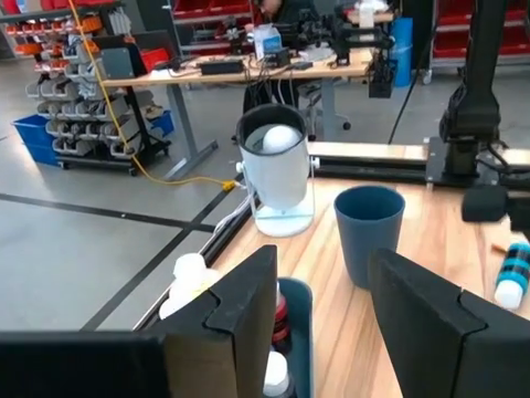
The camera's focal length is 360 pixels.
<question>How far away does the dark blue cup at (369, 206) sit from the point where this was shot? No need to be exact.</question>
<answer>Looking through the camera, the dark blue cup is about 19 in away.</answer>
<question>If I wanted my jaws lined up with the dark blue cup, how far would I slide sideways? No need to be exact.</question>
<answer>Relative to the jaws, the side-to-side position of the dark blue cup is 4 in to the right.</answer>
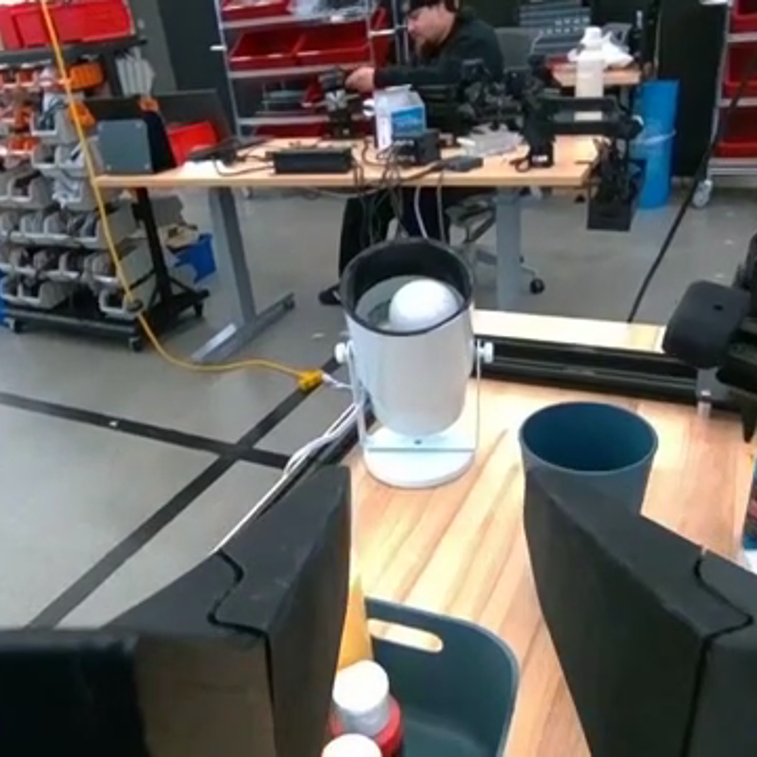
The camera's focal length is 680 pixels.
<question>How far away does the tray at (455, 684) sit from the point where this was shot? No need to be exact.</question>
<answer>Looking through the camera, the tray at (455, 684) is about 15 in away.</answer>
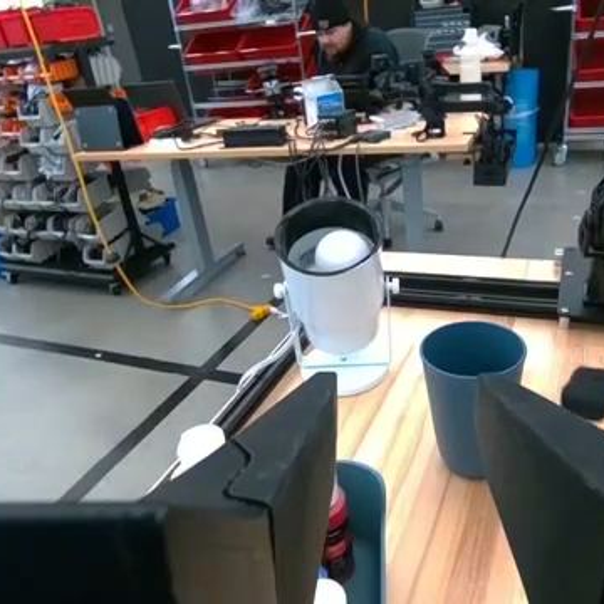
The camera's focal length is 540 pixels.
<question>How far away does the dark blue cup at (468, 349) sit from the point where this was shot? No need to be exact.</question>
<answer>Looking through the camera, the dark blue cup is about 19 in away.</answer>
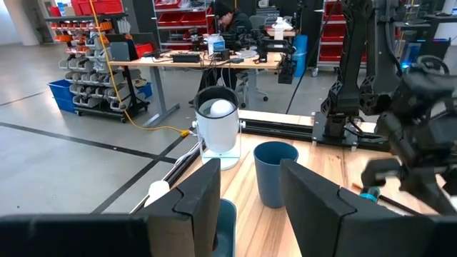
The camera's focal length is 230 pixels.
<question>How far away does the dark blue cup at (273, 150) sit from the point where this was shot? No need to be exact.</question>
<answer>Looking through the camera, the dark blue cup is about 19 in away.</answer>
